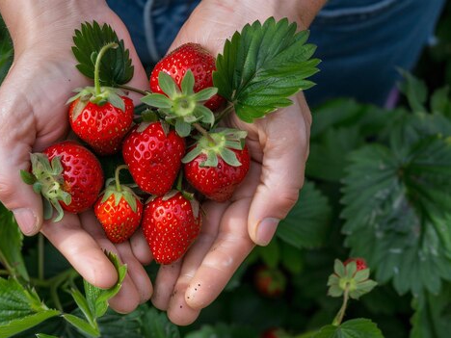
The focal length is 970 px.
the ripe red strawberry at pixel (66, 178) distance from viewpoint ... 52 centimeters
distance camera to the strawberry at pixel (101, 113) ... 51 centimeters
3D dist the strawberry at pixel (101, 113) to the ripe red strawberry at pixel (66, 178) ... 4 centimeters
